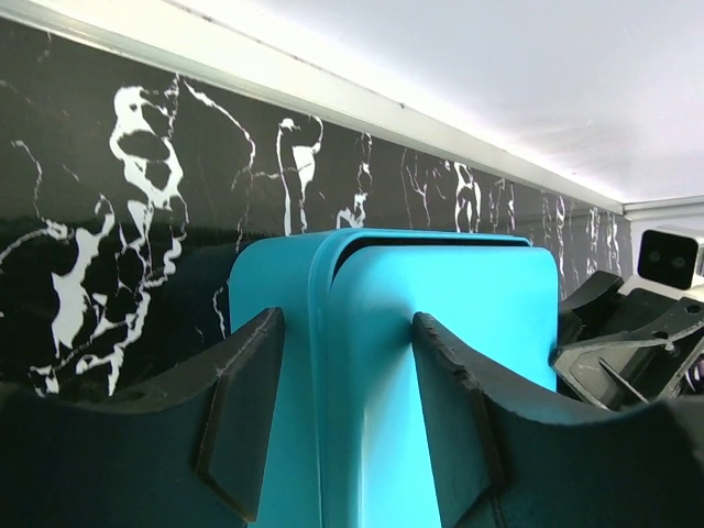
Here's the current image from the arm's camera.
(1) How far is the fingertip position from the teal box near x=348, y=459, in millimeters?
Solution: 43 mm.
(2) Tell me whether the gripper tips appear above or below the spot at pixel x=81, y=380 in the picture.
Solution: Above.
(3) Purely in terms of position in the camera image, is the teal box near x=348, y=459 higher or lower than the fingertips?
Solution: Lower.
